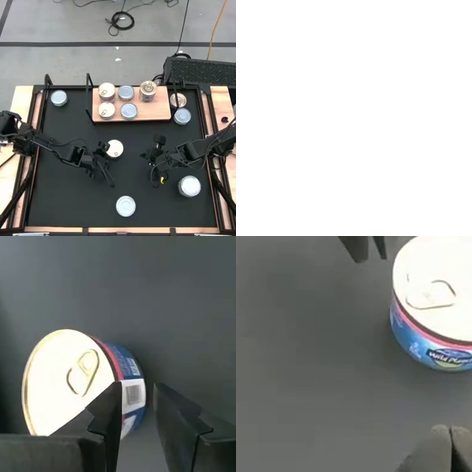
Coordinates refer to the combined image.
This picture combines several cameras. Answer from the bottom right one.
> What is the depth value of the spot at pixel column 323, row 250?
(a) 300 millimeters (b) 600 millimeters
(a) 300 millimeters
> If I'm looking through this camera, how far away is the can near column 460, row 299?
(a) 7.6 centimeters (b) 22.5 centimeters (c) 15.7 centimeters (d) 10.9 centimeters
(b) 22.5 centimeters
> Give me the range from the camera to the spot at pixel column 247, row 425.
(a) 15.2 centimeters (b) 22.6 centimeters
(b) 22.6 centimeters
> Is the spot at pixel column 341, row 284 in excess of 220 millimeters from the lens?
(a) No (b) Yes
(b) Yes
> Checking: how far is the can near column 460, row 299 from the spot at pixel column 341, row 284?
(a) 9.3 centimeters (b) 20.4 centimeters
(a) 9.3 centimeters
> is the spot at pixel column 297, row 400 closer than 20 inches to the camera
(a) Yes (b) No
(a) Yes
